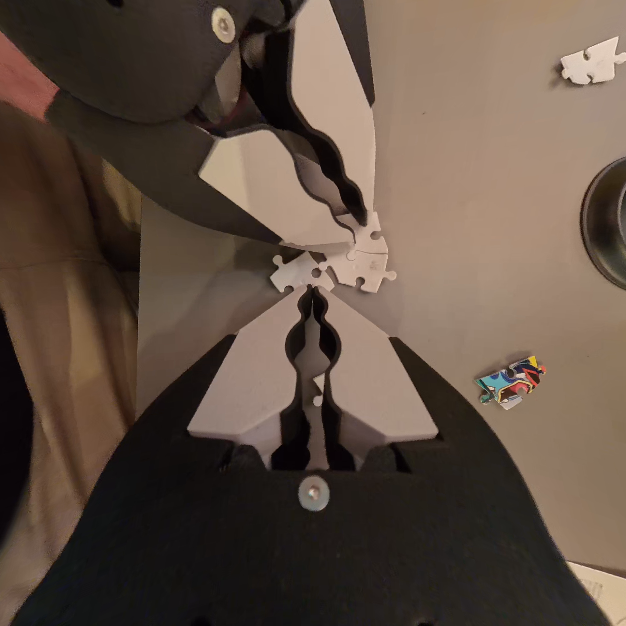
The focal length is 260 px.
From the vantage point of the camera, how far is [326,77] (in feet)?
0.293

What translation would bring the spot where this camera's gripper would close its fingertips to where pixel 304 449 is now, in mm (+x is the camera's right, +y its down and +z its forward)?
(-5, 95, 2)

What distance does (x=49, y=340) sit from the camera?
0.503 feet

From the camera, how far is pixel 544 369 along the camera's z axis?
0.538ft

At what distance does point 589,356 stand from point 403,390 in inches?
7.04

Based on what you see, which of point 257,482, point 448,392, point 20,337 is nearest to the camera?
point 257,482

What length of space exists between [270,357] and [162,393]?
32mm

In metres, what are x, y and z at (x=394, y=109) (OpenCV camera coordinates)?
(0.050, -0.126, 0.163)

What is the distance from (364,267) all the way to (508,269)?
9.4 centimetres

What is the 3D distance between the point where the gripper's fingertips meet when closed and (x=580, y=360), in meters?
0.178

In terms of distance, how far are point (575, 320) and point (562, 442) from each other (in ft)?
0.257

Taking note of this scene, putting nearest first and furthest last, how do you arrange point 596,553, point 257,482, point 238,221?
point 257,482 → point 238,221 → point 596,553

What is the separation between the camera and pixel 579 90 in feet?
0.561

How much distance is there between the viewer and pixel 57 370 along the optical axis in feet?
0.511

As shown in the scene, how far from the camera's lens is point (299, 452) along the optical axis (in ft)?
0.507

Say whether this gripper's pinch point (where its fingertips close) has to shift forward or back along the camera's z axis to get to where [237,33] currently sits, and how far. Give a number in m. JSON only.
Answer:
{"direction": "back", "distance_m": 0.085}

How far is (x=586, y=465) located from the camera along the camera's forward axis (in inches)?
6.59

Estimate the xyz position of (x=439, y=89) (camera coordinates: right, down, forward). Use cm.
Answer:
(7.9, -14.0, 16.5)

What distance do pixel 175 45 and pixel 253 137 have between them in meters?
0.027

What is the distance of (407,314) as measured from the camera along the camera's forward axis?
16.2 centimetres

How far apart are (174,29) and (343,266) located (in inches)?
4.54

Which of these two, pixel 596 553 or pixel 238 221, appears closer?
pixel 238 221

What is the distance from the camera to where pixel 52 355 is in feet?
0.507

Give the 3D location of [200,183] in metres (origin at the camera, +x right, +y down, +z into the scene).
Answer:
(-0.035, -0.041, 0.082)

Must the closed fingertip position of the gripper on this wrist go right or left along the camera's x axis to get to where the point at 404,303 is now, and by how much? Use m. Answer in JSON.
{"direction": "right", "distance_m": 0.056}

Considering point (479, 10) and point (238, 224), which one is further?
point (479, 10)
